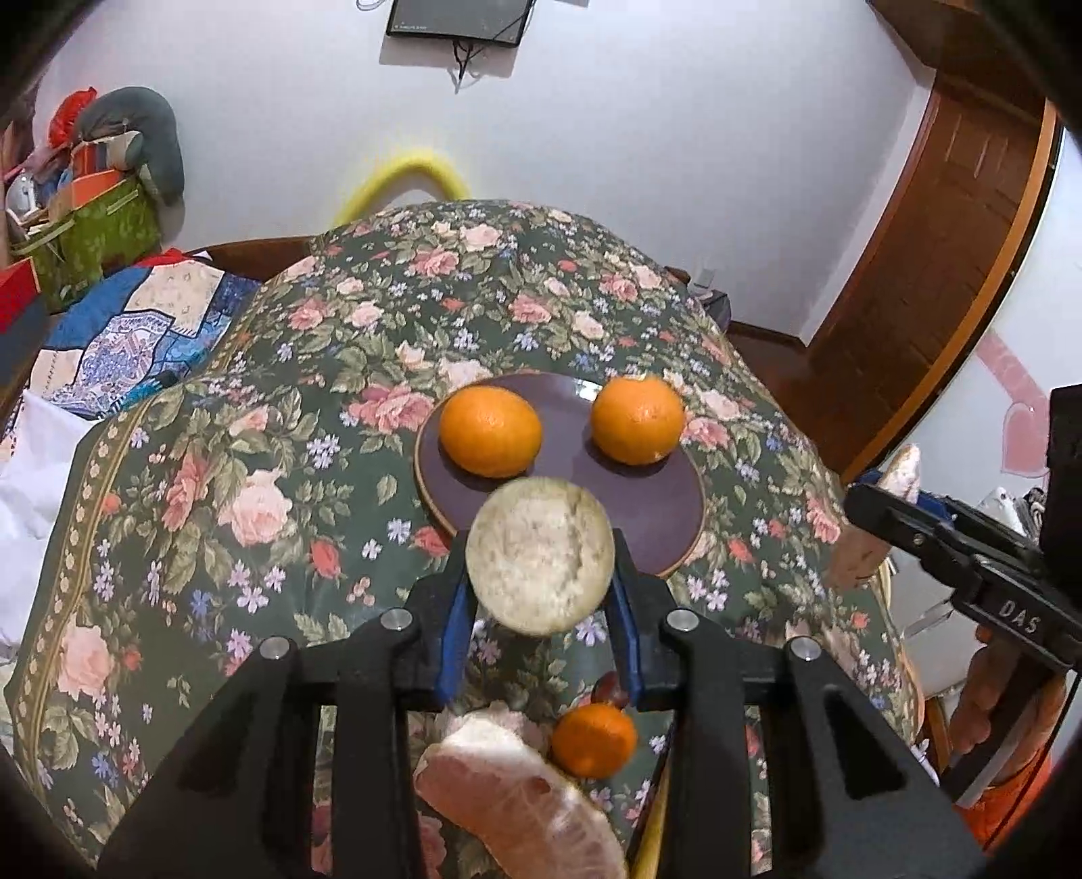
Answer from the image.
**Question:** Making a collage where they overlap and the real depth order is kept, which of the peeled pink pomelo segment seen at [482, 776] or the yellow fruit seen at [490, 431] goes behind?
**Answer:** The yellow fruit.

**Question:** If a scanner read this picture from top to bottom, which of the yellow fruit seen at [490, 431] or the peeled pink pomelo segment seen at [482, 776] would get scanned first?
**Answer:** The yellow fruit.

